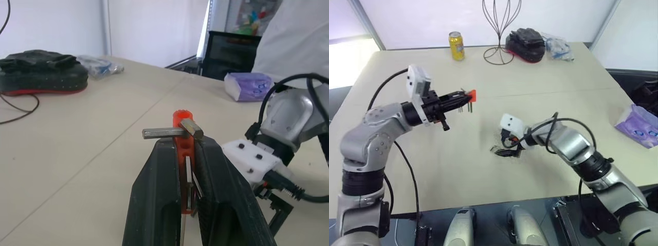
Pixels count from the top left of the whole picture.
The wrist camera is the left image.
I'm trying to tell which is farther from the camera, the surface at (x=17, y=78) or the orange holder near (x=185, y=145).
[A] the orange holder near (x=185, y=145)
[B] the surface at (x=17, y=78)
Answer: B
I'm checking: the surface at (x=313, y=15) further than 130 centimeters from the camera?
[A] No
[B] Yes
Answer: A
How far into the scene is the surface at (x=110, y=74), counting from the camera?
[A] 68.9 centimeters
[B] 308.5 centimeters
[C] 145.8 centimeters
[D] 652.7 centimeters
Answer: A
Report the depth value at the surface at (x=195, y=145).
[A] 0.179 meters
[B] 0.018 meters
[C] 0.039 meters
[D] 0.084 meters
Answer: D
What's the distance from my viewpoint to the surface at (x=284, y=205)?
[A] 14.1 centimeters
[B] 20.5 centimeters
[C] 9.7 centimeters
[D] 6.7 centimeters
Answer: B
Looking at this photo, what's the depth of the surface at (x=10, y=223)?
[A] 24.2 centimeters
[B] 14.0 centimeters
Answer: A
